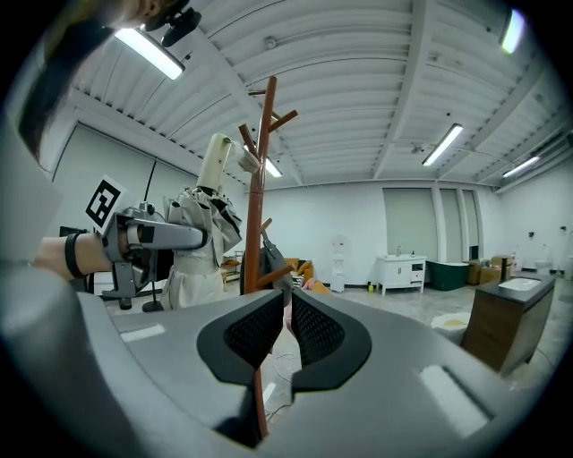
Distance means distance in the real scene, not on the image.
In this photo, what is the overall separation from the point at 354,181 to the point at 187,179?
386.2 cm

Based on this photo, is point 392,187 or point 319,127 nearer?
point 319,127

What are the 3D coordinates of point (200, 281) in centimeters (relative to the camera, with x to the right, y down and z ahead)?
(-11.1, 7.3, 15.0)

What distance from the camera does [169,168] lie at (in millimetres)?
2146

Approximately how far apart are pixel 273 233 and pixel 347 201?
2.085 m

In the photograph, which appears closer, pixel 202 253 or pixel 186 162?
pixel 202 253

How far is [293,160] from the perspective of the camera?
2708 mm

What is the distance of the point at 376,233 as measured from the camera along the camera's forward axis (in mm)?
2791

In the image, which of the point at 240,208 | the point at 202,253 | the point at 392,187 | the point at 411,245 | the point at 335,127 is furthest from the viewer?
the point at 240,208

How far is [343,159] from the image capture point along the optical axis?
2562 mm

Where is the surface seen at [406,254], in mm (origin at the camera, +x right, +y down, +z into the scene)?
(2767, 693, 2493)

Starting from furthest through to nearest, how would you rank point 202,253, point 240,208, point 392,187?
point 240,208
point 392,187
point 202,253

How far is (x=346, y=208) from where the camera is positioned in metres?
3.104

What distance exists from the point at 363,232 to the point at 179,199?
335.6 centimetres

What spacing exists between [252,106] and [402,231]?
3752mm

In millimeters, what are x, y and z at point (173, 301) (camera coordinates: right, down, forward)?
(-151, 102, 132)

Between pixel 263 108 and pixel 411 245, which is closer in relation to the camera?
pixel 263 108

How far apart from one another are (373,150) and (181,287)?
307.3 cm

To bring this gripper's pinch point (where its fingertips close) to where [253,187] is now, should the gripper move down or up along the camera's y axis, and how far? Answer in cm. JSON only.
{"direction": "up", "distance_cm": 13.5}

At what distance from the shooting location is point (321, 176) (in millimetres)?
3293

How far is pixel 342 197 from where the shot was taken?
318.6 cm

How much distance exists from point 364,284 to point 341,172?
8.970 feet

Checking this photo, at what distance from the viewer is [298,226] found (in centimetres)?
343.1

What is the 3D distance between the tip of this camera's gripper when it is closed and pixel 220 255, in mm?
108

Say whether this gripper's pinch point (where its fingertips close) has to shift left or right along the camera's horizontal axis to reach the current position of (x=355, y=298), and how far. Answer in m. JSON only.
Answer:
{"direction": "right", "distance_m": 1.297}

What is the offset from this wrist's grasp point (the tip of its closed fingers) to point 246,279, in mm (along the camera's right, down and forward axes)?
(-77, 60, 154)

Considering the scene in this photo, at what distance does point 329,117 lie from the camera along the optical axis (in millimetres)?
1578
